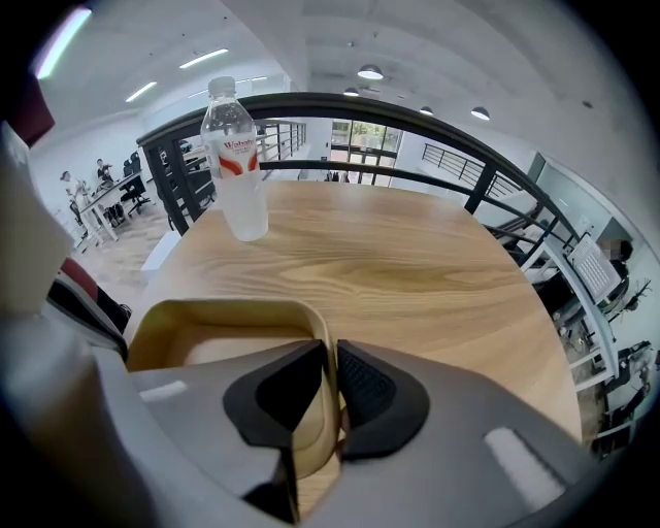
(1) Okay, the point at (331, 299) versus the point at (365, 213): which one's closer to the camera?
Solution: the point at (331, 299)
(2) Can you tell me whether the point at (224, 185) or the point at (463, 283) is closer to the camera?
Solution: the point at (224, 185)
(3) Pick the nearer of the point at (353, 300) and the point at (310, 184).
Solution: the point at (353, 300)
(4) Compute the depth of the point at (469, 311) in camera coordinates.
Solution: 0.173 m
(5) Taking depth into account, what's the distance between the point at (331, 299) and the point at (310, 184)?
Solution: 0.381 m
